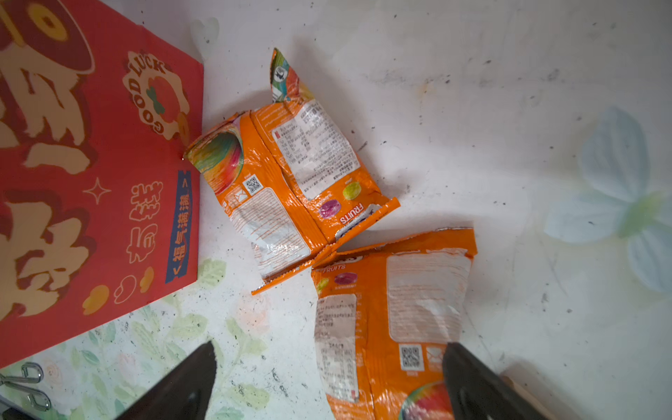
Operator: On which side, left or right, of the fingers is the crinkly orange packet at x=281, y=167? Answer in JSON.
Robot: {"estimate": "left"}
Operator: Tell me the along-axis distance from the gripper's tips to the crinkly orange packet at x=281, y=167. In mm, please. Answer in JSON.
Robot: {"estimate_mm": 121}
